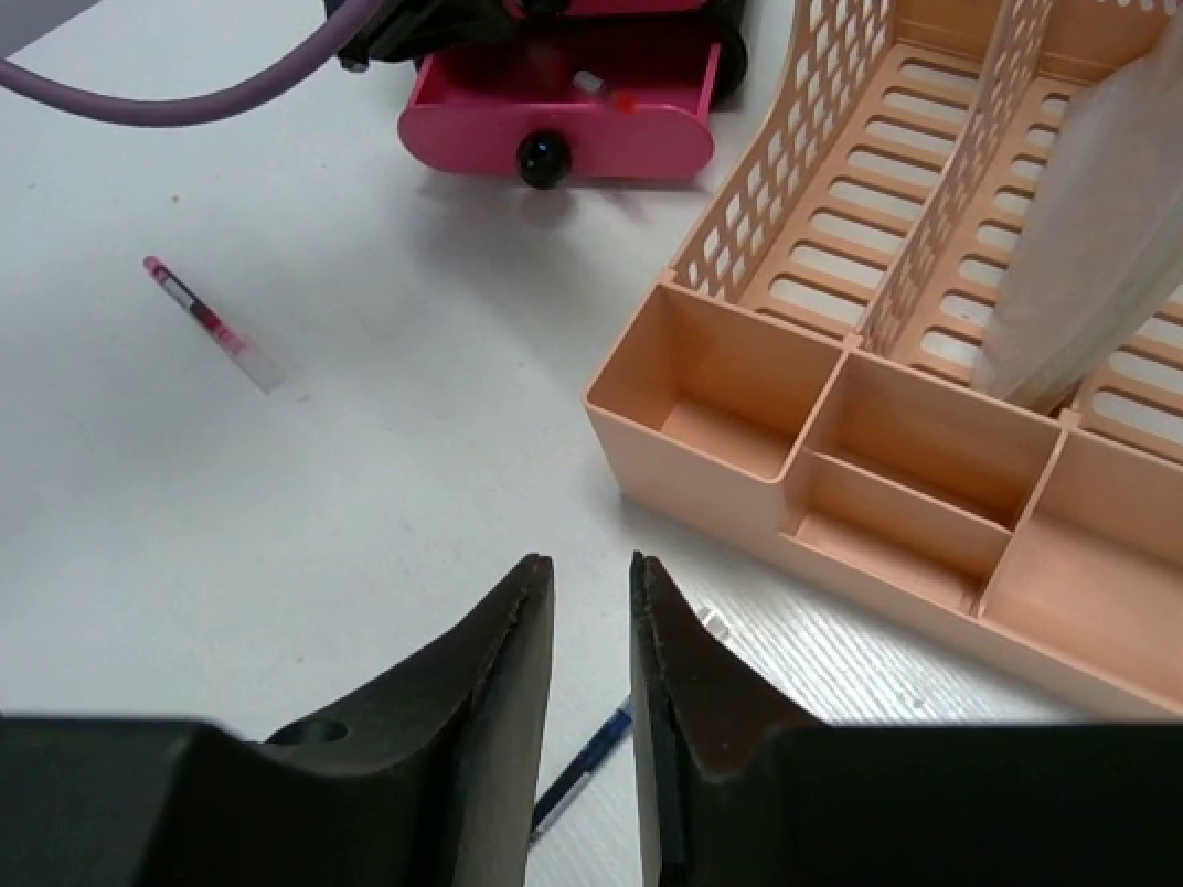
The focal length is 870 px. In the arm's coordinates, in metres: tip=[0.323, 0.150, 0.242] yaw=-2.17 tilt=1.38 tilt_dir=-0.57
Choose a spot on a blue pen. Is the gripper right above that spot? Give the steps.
Blue pen: pixel (583, 760)
Where the gripper would land: (697, 783)
Error right in the image ~ -0.047 m
Error up in the image ~ 0.010 m
Image right, in the arm's axes = (cos(yaw), sin(yaw)) = (cos(-2.17), sin(-2.17)) = (-0.564, -0.826)
Image up, in the arm's axes = (-sin(yaw), cos(yaw)) = (0.826, -0.564)
Move = error right * image right + error up * image up = -0.047 * (-0.564, -0.826) + 0.010 * (0.826, -0.564) = (0.035, 0.033) m
Goal = tip + move = (0.323, 0.150) + (0.035, 0.033) = (0.358, 0.183) m
Length of the move = sqrt(0.035**2 + 0.033**2) = 0.048 m
Lined up (within 0.02 m)? 0.048 >= 0.02, so no
